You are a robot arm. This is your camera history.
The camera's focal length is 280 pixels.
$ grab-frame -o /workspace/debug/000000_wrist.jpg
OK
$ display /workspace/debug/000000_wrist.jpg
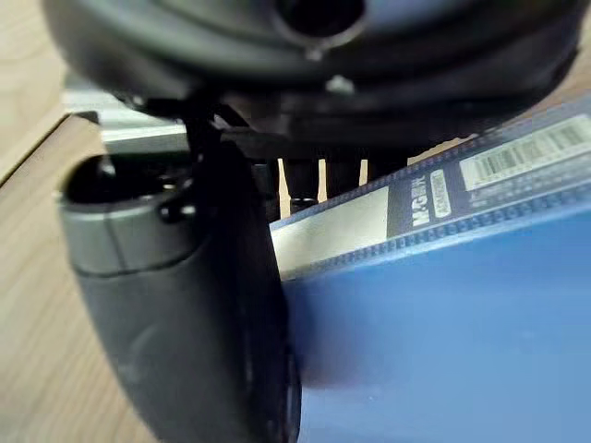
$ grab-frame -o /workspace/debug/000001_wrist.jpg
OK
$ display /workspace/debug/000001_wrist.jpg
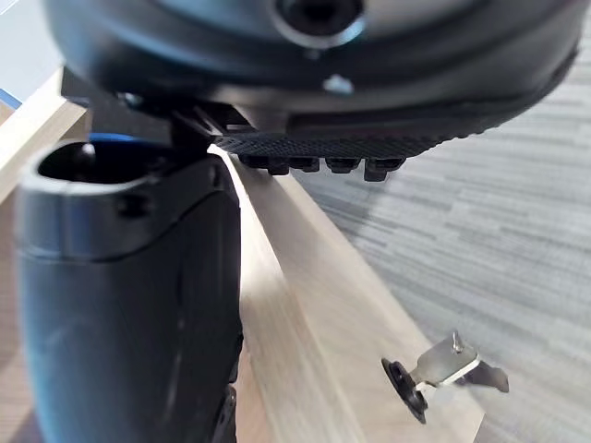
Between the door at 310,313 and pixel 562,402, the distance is 32 inches.
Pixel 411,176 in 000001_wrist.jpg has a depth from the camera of 42 inches.
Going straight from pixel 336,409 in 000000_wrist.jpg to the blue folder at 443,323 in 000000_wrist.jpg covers 2 inches.
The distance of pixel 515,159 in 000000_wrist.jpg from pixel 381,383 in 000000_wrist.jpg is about 3 inches.
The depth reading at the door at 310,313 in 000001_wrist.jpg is 5 inches.
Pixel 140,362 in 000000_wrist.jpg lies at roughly 2 inches from the camera.
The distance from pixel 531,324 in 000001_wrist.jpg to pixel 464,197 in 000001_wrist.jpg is 16 inches.
